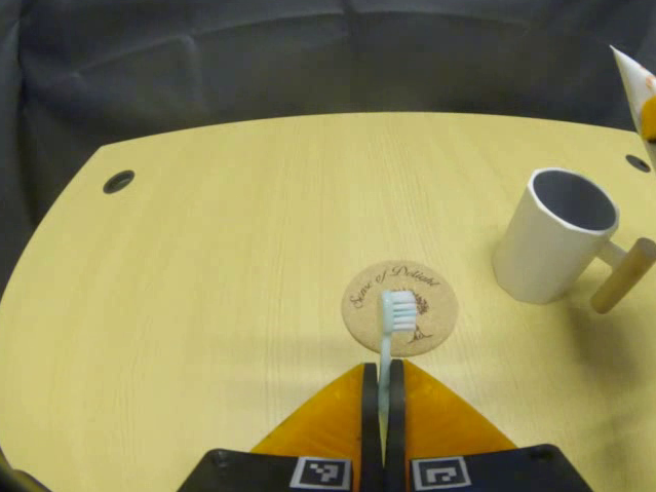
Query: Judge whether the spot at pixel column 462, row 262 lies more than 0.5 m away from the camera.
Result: no
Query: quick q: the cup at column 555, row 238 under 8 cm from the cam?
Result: no
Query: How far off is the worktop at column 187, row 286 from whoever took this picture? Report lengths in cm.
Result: 25.3 cm
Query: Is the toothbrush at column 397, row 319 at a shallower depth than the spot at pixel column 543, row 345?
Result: yes
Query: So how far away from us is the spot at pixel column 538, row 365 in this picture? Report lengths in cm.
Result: 17.5 cm
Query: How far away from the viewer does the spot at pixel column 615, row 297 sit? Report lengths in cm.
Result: 15.8 cm
